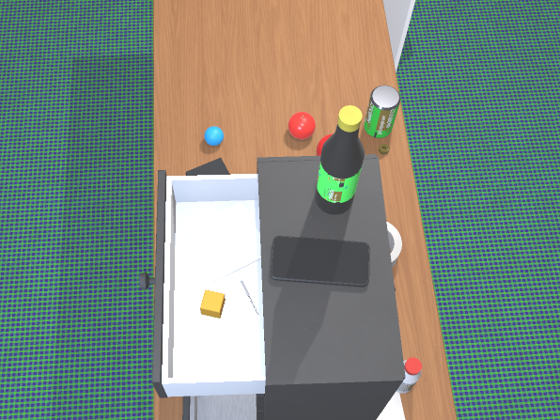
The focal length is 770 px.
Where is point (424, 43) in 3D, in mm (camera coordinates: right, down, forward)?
(513, -592, 2740)

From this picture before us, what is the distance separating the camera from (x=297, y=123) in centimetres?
171.7

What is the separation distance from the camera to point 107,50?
8.827 feet

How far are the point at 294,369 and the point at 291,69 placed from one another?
959 mm

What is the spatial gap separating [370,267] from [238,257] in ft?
0.763

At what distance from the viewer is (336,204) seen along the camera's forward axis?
1.153m

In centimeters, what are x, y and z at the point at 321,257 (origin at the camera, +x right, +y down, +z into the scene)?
(6.2, 7.1, 114.3)

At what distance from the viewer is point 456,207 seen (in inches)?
96.51

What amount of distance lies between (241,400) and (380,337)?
18.83 inches

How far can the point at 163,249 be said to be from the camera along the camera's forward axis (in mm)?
1161

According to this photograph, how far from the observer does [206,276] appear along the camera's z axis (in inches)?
49.05

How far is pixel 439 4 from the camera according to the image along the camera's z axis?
2.823 meters

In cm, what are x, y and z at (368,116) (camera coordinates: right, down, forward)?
(19.9, -21.0, 172.0)

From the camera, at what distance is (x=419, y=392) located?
151.2 cm

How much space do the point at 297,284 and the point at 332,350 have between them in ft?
0.359

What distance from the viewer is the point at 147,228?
2.387 meters

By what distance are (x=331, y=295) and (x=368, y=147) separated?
27.57 inches

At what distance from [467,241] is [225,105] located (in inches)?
39.03
